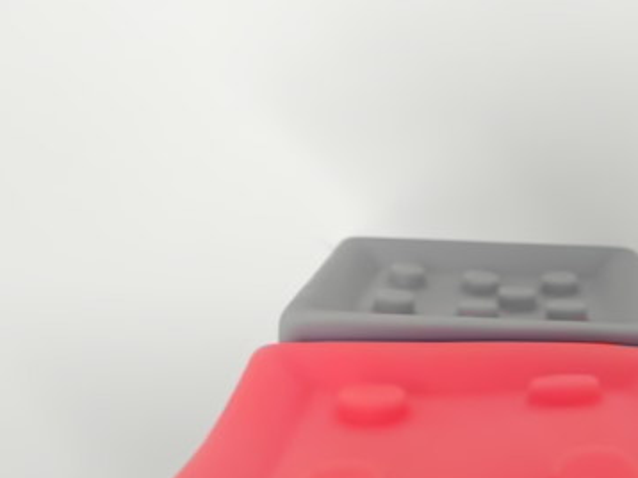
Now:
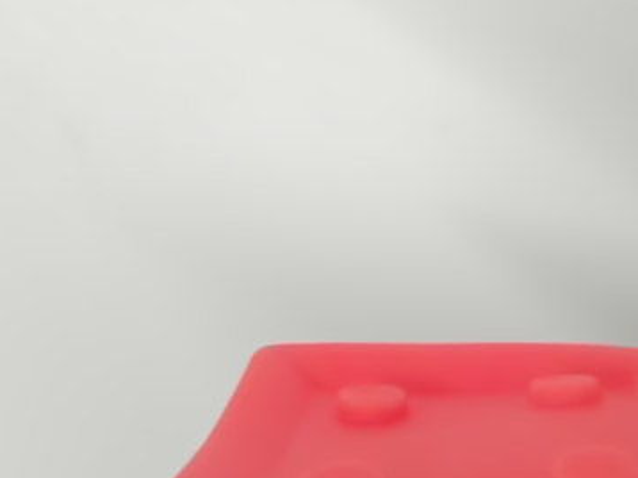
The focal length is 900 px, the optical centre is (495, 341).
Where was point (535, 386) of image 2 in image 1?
moved
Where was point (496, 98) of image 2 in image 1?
out of view
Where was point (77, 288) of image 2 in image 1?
out of view
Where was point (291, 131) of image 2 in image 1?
out of view
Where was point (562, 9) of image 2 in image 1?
out of view
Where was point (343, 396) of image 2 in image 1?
moved
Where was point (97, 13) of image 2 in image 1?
out of view
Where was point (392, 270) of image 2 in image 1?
out of view
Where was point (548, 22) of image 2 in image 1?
out of view
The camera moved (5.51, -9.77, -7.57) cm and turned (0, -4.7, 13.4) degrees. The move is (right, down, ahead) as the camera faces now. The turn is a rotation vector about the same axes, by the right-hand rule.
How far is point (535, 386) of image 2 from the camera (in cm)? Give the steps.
In image 1: it moved, so can't triangulate
Estimated depth ≈ 9.6 cm
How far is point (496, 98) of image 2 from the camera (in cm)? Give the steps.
In image 1: out of view, so can't triangulate
Estimated depth ≈ 20.2 cm
